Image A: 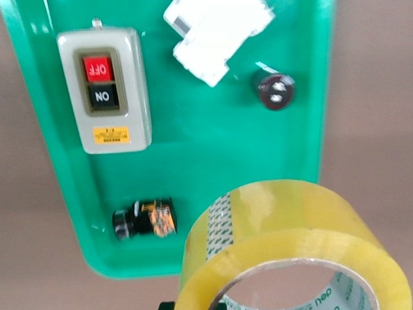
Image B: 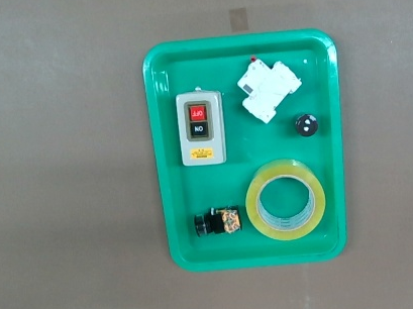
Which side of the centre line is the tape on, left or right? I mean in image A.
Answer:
right
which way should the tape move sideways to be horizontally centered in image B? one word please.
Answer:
left
